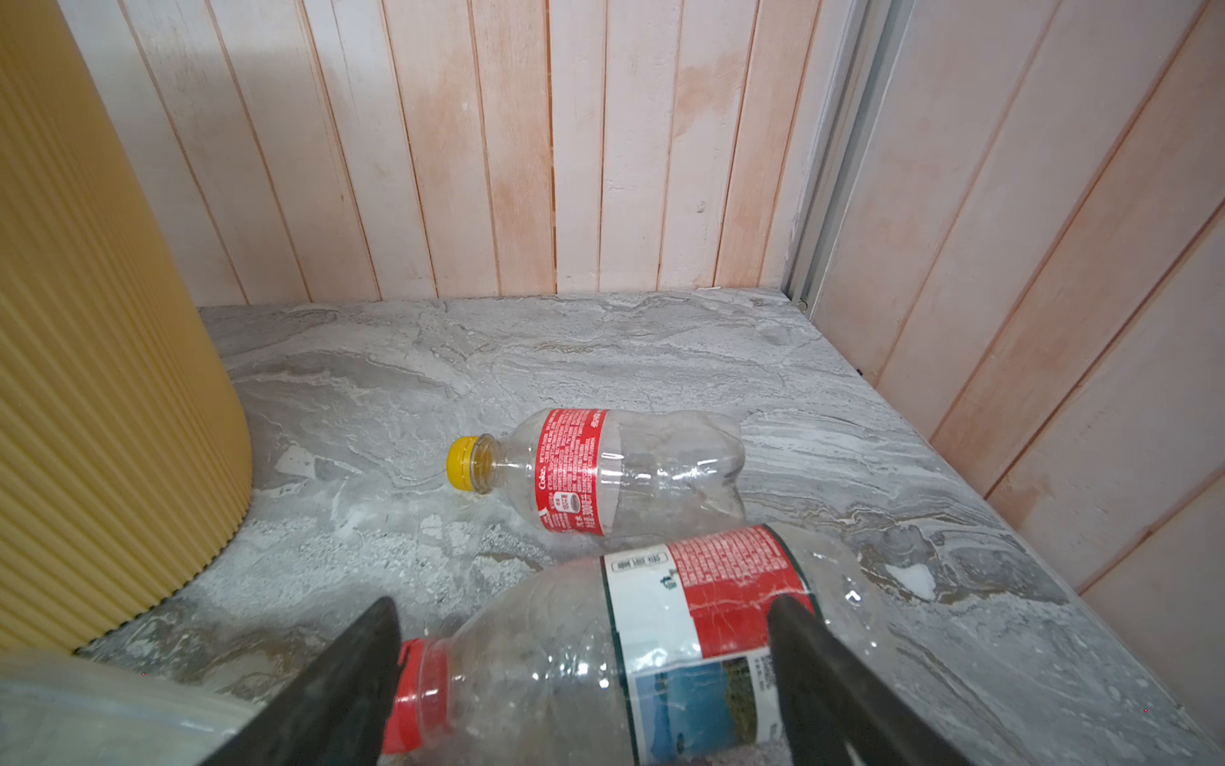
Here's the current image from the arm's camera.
**Question:** I need the width of the red label located at (568, 453). Round it.
**Answer:** 3 cm

**Question:** What depth would a depth sensor at the camera report for the red label located at (568, 453)? Round it.
**Answer:** 21 cm

